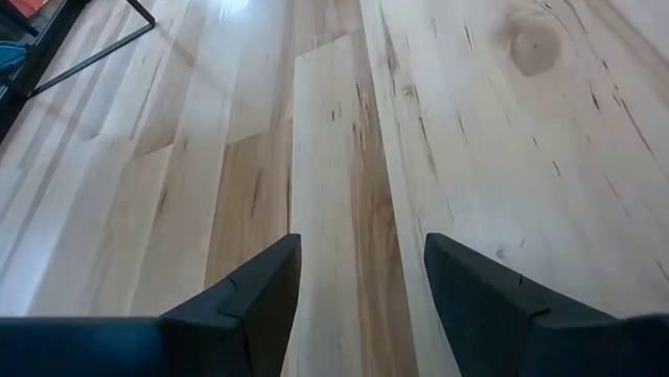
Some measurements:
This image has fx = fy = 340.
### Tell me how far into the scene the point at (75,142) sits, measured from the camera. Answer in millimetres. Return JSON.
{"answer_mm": 279}

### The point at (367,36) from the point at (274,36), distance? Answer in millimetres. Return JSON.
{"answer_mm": 74}

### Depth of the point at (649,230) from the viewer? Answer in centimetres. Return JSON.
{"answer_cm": 9.0}

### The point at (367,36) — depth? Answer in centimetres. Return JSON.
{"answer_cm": 18.1}

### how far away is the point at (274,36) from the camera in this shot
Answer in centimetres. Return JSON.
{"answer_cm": 22.3}

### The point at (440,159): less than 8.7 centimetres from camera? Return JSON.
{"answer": false}

